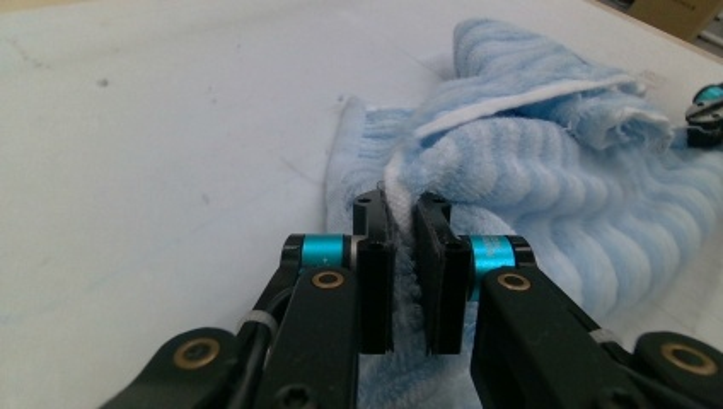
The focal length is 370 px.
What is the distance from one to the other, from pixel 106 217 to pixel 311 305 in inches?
5.03

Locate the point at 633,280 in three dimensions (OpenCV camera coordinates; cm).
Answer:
(12.2, 3.4, 16.5)

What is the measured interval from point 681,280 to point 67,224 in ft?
0.924

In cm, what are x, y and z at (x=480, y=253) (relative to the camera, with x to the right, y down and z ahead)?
(2.6, 1.1, 8.2)

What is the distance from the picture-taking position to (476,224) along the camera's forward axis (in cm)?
13.4

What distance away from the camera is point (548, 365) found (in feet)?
0.169

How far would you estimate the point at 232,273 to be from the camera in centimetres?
14.3

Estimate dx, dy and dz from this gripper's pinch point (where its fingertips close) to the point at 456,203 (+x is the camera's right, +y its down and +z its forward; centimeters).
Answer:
(2.6, -0.8, 2.6)

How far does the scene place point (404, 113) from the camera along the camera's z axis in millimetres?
224

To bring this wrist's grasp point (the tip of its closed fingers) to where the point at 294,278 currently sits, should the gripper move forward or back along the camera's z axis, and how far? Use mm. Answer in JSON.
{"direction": "back", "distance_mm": 34}

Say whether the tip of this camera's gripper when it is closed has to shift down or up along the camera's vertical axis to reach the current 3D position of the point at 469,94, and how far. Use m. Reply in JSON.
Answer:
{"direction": "up", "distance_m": 0.059}

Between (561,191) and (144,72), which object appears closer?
(561,191)

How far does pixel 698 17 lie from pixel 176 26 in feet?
9.709

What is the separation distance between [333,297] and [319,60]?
0.222m

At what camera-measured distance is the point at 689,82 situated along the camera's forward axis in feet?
1.157

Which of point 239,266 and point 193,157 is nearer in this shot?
point 239,266

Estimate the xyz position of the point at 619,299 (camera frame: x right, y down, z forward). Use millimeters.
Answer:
(114, 42, 162)

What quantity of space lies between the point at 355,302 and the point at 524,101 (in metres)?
0.141

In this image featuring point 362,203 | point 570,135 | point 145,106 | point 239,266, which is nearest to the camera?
point 362,203

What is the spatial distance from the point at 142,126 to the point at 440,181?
0.494ft

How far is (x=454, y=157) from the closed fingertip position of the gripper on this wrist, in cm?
3.8

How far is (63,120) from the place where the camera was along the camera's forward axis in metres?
0.177

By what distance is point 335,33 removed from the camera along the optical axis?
283 millimetres

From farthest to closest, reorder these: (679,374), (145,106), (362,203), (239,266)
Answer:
(145,106)
(239,266)
(362,203)
(679,374)

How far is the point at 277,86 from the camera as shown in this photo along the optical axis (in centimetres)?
22.6

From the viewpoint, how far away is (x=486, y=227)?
13.5cm

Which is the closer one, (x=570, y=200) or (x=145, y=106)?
(x=570, y=200)
